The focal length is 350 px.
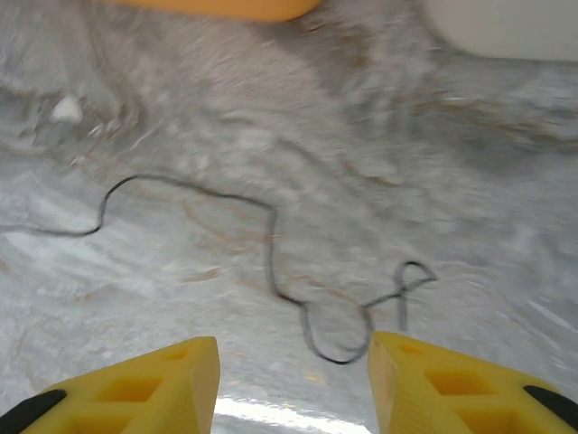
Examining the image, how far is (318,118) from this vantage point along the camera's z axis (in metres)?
0.221

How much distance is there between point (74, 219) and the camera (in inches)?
9.08

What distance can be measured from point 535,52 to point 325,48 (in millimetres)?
119

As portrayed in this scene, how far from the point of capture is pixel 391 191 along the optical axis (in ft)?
0.696

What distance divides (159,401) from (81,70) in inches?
10.01

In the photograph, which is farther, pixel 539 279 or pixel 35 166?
pixel 35 166

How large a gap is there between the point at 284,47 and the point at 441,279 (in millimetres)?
174

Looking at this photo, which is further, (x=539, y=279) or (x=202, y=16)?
(x=202, y=16)

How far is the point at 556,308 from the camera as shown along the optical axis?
19.7 centimetres

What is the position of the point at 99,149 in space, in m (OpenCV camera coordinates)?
(-0.127, -0.045, 0.234)

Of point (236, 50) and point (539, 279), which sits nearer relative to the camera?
point (539, 279)

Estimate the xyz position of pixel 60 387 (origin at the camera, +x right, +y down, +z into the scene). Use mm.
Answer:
(-44, 32, 66)

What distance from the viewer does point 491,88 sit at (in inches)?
8.35

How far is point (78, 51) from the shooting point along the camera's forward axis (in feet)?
0.795

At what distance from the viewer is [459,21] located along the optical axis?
18.5cm

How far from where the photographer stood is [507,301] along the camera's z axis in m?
0.200

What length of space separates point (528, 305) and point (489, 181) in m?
0.074
